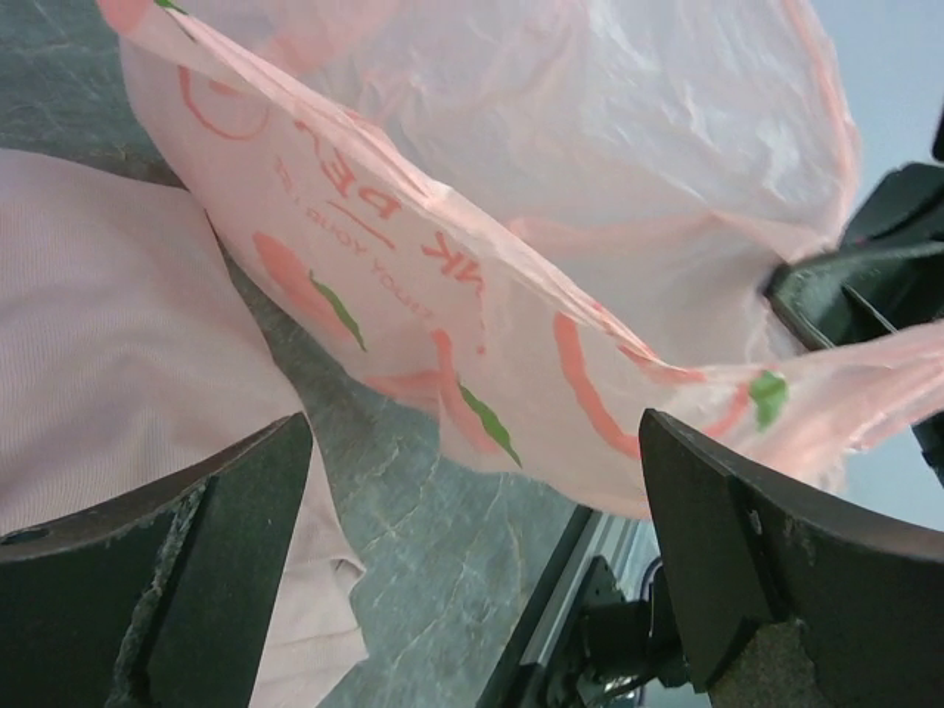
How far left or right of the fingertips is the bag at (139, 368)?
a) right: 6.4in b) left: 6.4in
b
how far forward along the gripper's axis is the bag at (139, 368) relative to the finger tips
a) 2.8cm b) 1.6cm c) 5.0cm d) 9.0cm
d
